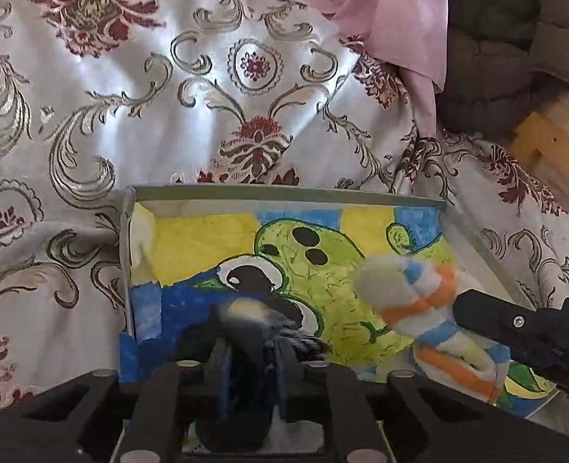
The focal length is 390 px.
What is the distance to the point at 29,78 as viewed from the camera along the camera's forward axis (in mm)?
264

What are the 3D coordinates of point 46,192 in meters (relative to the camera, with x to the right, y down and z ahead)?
(-0.174, -0.031, 0.245)

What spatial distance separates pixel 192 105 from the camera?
0.342m

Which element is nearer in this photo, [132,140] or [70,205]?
[70,205]

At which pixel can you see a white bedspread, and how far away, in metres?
(17, 131), 0.246 metres

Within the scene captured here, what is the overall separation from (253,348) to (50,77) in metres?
0.301

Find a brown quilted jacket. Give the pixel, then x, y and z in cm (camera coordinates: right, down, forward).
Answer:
[534,27], at (42.2, -34.4, 48.1)

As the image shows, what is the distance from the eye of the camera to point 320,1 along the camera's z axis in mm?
673

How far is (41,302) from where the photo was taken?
8.01 inches

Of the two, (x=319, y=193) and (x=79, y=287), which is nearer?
(x=79, y=287)

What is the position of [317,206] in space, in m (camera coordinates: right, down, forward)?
(0.031, -0.024, 0.363)

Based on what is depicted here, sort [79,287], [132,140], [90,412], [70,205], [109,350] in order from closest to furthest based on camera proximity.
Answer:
[90,412]
[109,350]
[79,287]
[70,205]
[132,140]

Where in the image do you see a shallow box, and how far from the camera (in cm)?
(280,194), 34.1 cm

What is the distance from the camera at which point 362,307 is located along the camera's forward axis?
30.1 centimetres

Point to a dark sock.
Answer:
(246,312)

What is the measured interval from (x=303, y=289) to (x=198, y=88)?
0.699 ft

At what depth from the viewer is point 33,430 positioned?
2.21 inches

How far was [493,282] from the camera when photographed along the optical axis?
0.361 m

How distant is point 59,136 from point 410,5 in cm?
51.6

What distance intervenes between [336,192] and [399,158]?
14.1 centimetres

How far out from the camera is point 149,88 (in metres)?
0.326
